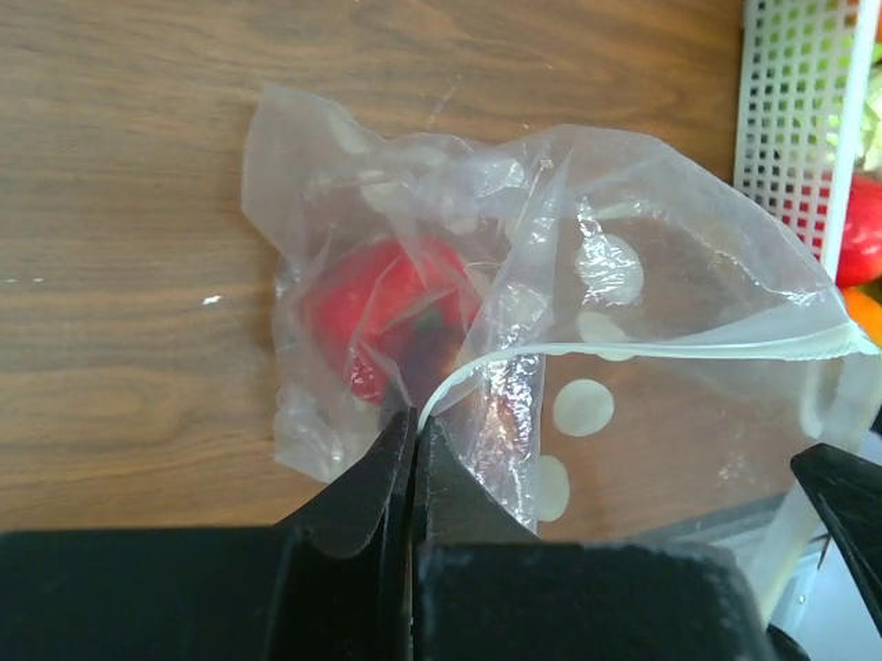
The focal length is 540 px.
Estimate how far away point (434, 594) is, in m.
0.032
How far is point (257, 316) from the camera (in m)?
0.288
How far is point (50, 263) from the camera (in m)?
0.241
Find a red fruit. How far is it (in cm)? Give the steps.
Pixel: (862, 237)
Opposite edges: (859, 175), (859, 284)
Span in pixels = 284 - 175 = 109 px
Actual span ~ 7.2 cm
Distance from the camera = focal length * actual span / span in pixels = 540 * 7.2 / 109 = 35.7 cm
